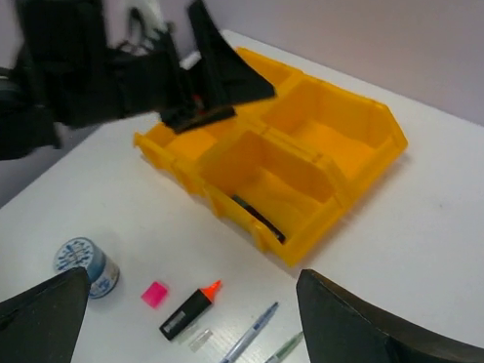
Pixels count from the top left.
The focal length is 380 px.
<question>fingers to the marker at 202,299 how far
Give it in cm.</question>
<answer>35.1cm</answer>
